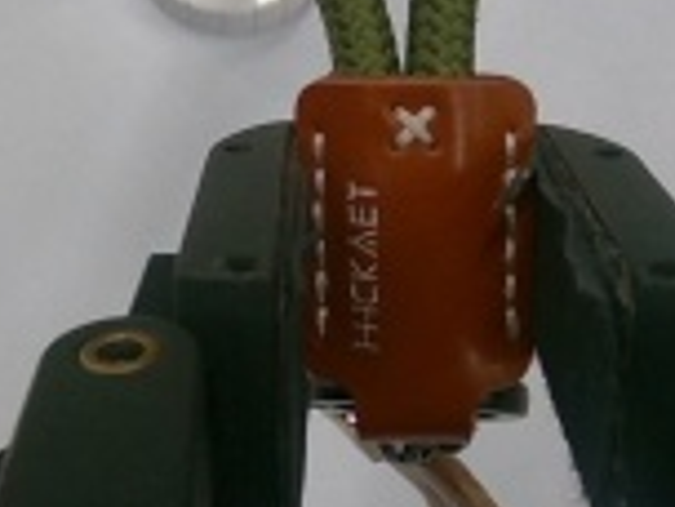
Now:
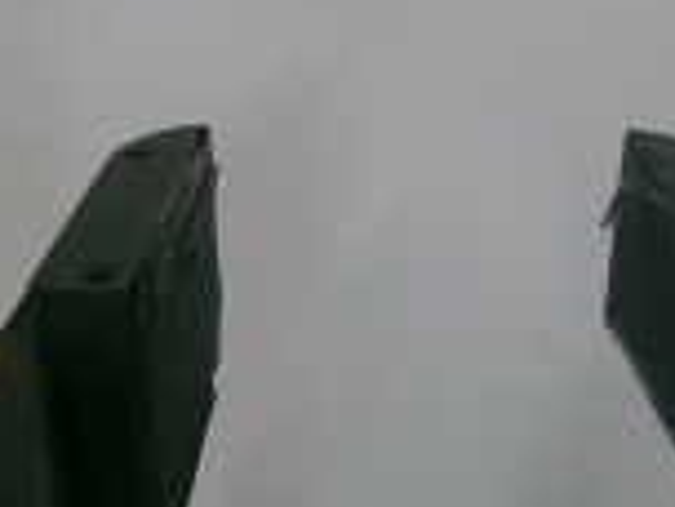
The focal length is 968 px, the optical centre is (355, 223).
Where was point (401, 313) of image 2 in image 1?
out of view
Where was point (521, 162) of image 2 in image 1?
out of view
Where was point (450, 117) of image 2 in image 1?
out of view
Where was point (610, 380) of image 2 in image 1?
out of view
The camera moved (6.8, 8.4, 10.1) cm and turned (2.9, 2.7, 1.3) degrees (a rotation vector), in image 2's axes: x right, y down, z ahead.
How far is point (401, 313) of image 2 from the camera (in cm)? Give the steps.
Same point in image 1: out of view, so can't triangulate
Depth ≈ 17.7 cm
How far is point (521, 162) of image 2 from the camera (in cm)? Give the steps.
Same point in image 1: out of view, so can't triangulate
Depth ≈ 18.9 cm
